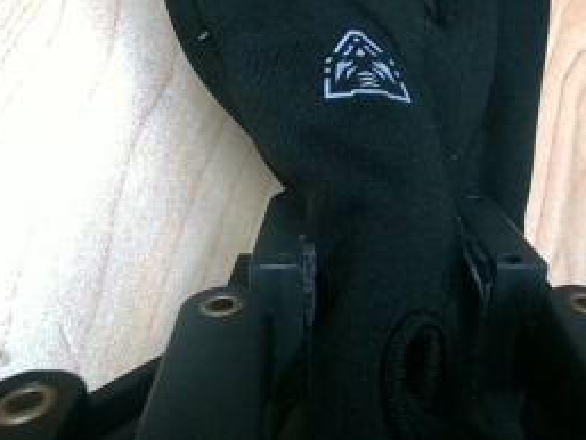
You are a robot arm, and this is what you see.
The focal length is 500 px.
Question: Which object has the greater depth, the point at x=178, y=90 or the glove @ x=361, y=121?
Answer: The point at x=178, y=90.

Question: Distance of the point at x=94, y=201 from the lens? Roughly is fine.
Answer: Approximately 111 mm.

Question: How far does the point at x=354, y=429 lie from the point of view of this shot? Roughly is fine.
Answer: Approximately 76 mm.

Question: need distance the glove @ x=361, y=121 to the point at x=502, y=356
Roughly is fine.
Answer: Approximately 47 mm.

Question: Which of these two is further from the camera: the point at x=502, y=356, the point at x=525, y=17?
Answer: The point at x=525, y=17.

